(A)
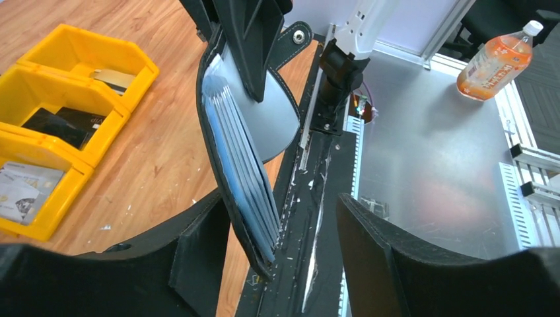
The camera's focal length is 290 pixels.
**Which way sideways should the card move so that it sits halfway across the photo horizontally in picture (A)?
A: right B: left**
A

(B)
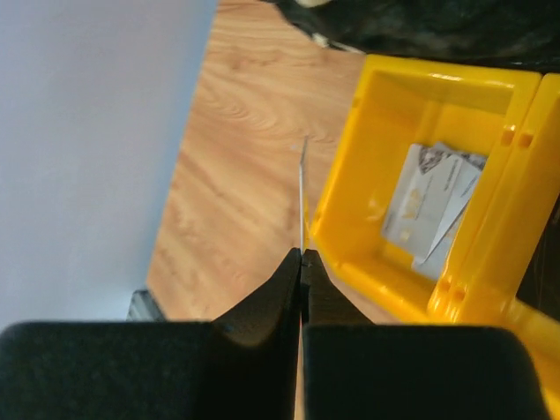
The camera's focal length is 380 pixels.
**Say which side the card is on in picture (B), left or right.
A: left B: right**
B

